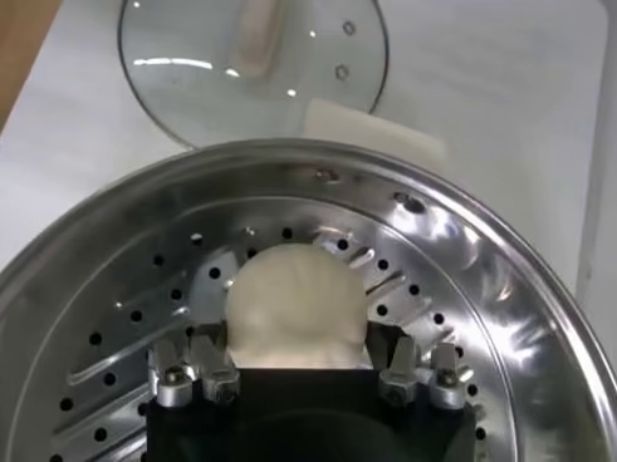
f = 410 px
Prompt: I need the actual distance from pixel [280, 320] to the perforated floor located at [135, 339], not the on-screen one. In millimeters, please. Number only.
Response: 86

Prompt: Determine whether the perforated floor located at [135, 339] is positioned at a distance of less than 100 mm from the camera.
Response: No

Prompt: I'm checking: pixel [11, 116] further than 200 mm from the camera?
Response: Yes

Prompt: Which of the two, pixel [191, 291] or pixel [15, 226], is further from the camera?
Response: pixel [15, 226]

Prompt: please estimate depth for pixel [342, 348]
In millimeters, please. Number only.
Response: 222

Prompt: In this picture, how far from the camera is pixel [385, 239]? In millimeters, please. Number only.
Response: 251

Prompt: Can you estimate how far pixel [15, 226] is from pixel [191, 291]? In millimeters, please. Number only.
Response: 228

